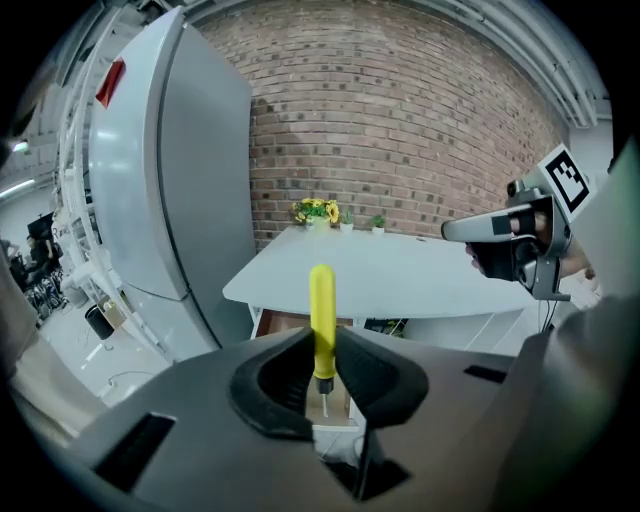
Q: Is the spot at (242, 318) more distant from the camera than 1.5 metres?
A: Nope
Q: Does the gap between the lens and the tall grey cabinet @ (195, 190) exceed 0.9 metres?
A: Nope
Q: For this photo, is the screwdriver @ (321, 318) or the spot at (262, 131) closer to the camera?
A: screwdriver @ (321, 318)
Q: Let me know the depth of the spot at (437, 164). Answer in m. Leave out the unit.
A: 0.611
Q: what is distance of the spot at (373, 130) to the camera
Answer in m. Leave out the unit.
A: 0.580
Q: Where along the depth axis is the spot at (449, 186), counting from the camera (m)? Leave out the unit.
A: 0.651
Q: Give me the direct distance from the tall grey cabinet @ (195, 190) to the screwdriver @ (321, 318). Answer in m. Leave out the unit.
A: 0.505
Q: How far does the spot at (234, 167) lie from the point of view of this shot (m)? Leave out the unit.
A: 0.519
